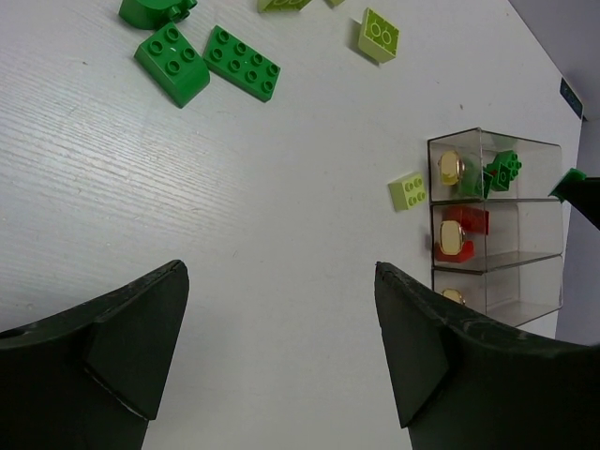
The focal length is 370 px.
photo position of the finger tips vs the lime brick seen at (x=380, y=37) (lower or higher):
Lower.
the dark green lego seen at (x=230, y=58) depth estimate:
293 mm.
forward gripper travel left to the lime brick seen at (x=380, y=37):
307 mm.
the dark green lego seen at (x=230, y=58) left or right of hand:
Left.
